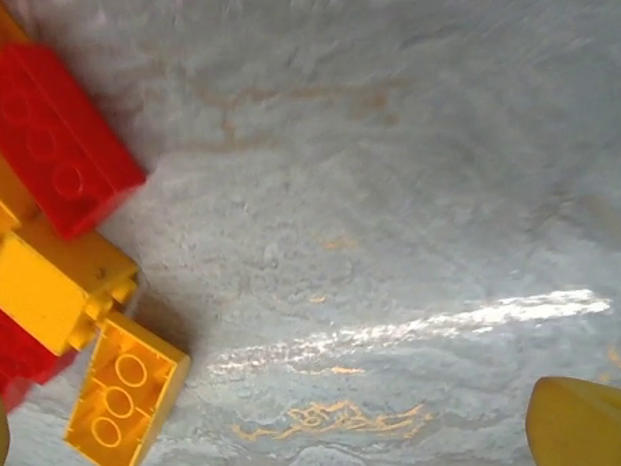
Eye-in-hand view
With the spot at pixel (292, 42) set to zero depth, the orange-yellow brick seen at (127, 393) sits at 1.1 inches.
The estimated depth of the spot at pixel (384, 121) from the camera is 6.6 inches.
The segment joining the orange-yellow brick seen at (127, 393) and the spot at pixel (392, 303) has a length of 4.1 inches.
A straight line from the spot at pixel (384, 121) to the spot at pixel (199, 18) would be 2.8 inches long.
The z-distance from the camera to the spot at pixel (392, 303) is 7.2 inches.
Looking through the camera, the spot at pixel (234, 108) is about 7.0 inches away.
The Euclidean distance from the spot at pixel (234, 108) to the spot at pixel (292, 42) measures 1.1 inches.
